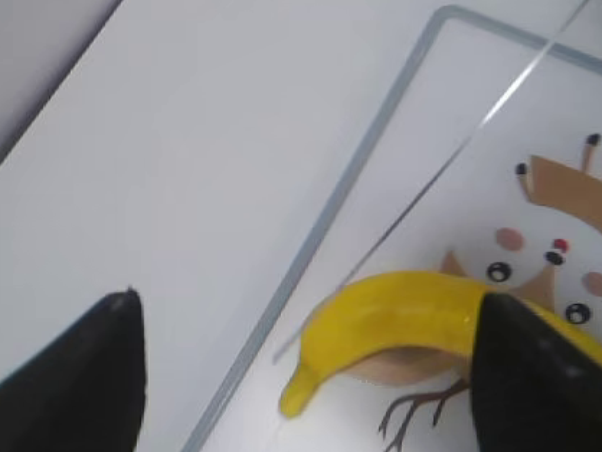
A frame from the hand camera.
Query: Checking: how far is the point at <137, 374> from my camera right now? Report lengths in centimeters. Round it.
Result: 12 cm
Query: From the point at <212, 10>, how far is the point at <10, 281>? Report lengths in centimeters. Round it.
Result: 19 cm
Query: Is the camera closer to the point at <10, 281> than to the point at <304, 399>? Return a boolean.
Result: False
